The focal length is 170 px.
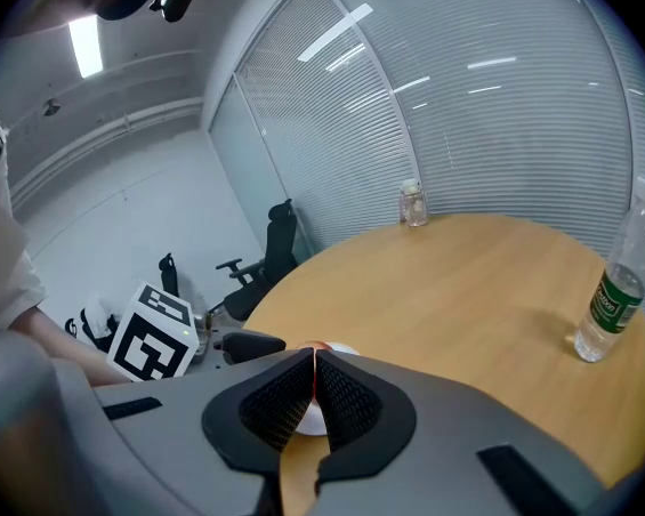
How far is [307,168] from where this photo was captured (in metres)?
1.155

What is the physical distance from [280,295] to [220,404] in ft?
1.658

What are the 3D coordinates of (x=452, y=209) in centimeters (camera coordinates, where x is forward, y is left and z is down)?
(70.8, -62.5, -23.5)

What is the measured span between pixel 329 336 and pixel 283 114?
54.93 inches

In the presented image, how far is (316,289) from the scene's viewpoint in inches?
19.25

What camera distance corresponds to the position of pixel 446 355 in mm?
195

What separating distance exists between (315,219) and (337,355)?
1.332m

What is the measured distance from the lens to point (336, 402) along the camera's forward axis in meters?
0.073

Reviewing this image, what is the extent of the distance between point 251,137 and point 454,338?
1851 millimetres

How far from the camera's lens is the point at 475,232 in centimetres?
43.5

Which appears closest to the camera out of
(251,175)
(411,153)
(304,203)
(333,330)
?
(333,330)

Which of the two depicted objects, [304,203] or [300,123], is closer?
[300,123]

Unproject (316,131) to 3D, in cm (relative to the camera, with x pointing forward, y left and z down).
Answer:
(95.3, 3.0, -79.7)

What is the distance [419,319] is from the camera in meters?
0.272

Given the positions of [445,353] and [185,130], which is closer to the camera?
[445,353]

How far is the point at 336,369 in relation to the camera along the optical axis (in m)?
0.077

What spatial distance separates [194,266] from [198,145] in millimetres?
1609

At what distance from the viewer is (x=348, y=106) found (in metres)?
0.758

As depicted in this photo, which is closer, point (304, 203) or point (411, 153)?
point (411, 153)

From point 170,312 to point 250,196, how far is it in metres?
1.980

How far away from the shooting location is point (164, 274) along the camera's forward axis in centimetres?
144.5

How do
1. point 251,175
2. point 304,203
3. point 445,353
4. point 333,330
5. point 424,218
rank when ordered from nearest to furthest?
point 445,353 < point 333,330 < point 424,218 < point 304,203 < point 251,175

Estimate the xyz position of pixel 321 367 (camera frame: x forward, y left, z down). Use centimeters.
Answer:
(8.9, 0.0, 6.2)
